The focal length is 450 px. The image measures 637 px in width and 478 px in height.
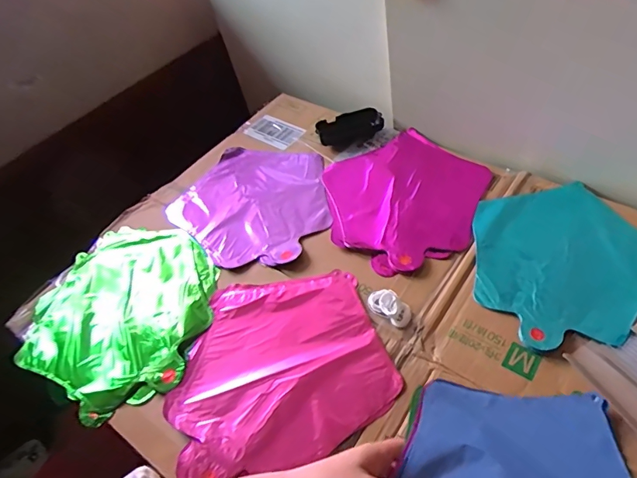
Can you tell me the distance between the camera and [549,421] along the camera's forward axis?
41.3 centimetres

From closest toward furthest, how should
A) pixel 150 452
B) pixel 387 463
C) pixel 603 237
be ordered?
pixel 387 463, pixel 150 452, pixel 603 237

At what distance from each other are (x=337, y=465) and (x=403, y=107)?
552 mm

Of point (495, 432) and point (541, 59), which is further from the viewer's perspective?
point (541, 59)

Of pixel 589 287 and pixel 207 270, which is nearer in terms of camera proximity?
pixel 589 287

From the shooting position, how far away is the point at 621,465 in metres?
0.38

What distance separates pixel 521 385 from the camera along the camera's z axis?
0.45 meters

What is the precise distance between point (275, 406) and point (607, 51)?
0.58 meters

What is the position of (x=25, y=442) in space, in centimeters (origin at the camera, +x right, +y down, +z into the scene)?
(-77.5, 54.3, 126.4)

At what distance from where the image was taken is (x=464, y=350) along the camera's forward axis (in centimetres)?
48.5

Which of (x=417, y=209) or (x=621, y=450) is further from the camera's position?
(x=417, y=209)

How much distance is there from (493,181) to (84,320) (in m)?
0.59

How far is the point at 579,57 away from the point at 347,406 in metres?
0.51

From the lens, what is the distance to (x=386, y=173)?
0.69 metres

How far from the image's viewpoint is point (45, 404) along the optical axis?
1303 mm

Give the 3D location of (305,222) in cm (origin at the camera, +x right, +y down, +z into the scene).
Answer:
(-1.8, -2.4, 64.6)

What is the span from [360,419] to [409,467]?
0.08m

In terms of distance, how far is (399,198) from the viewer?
0.64 metres

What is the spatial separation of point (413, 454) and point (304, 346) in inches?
7.00

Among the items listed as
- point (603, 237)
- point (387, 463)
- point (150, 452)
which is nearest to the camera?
point (387, 463)

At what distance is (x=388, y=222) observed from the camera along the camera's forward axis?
2.014 ft

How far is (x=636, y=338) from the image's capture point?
0.45m

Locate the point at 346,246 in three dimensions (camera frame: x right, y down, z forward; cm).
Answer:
(3.8, 1.0, 60.1)
